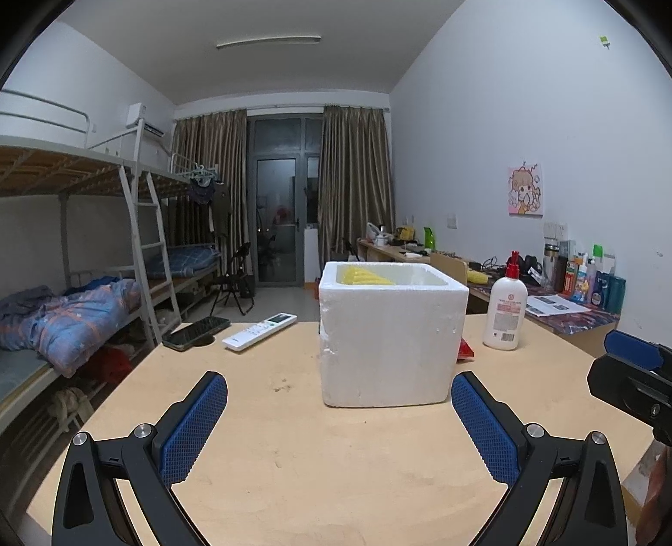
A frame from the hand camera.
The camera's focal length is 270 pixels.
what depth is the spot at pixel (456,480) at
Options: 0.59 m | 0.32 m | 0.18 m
0.18 m

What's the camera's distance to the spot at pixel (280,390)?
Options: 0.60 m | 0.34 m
0.34 m

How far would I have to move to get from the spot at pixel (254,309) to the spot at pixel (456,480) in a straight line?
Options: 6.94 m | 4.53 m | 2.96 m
2.96 m

